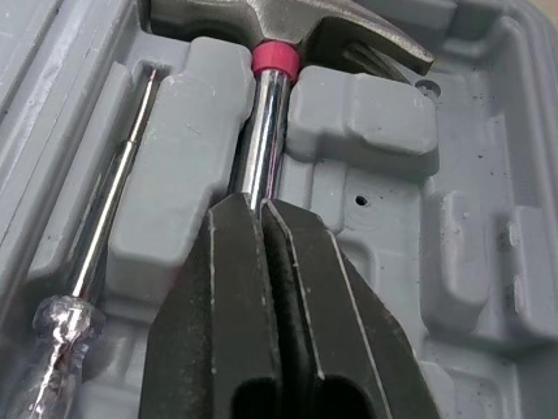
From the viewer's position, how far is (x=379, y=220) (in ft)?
0.396

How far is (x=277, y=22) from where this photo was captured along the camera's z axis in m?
0.133

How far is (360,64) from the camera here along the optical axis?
0.462 ft

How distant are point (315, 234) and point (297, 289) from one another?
1.8cm

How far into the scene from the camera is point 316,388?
0.188 ft

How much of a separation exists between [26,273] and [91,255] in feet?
0.041

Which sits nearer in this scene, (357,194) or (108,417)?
(108,417)

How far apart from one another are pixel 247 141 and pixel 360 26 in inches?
1.89

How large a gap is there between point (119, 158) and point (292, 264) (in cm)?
5.7

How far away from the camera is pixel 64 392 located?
0.088m

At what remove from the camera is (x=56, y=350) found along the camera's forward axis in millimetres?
90

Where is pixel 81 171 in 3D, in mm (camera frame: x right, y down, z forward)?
(-42, -8, 105)

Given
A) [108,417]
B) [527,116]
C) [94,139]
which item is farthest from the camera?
[527,116]

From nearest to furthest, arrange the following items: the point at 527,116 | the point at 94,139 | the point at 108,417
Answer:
the point at 108,417 → the point at 94,139 → the point at 527,116

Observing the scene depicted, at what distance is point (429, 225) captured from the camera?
0.119m

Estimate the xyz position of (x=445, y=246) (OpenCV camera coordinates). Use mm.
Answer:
(36, 8, 115)

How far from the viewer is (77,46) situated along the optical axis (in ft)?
0.381

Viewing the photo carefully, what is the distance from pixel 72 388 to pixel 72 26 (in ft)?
0.273

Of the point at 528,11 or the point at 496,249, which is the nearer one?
the point at 496,249

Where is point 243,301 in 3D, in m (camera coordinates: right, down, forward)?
(-0.004, 0.011, 0.064)

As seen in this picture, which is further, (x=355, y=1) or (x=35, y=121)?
(x=355, y=1)

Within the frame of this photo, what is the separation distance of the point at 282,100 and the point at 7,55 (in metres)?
0.067

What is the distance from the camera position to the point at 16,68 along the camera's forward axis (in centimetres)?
11.1
